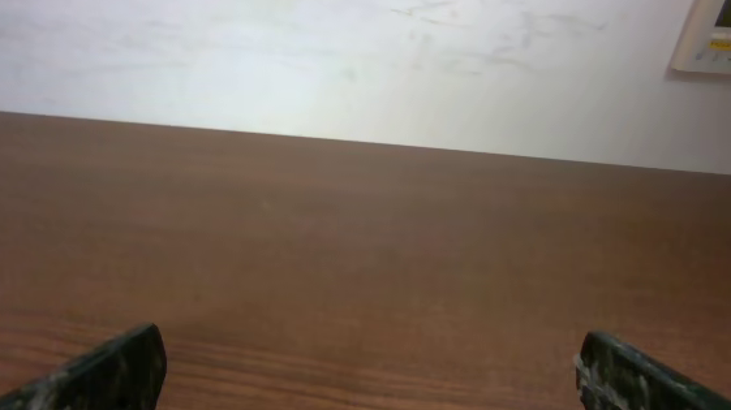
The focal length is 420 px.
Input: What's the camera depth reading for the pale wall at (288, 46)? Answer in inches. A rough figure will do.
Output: 22 inches
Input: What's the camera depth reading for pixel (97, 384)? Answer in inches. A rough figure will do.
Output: 3 inches
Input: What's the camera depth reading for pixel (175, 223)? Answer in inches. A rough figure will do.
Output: 17 inches
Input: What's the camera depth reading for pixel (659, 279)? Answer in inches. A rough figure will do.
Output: 15 inches
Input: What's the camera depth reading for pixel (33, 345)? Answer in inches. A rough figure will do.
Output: 12 inches
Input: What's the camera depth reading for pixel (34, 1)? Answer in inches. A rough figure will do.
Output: 23 inches
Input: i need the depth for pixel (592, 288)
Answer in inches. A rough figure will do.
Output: 15 inches
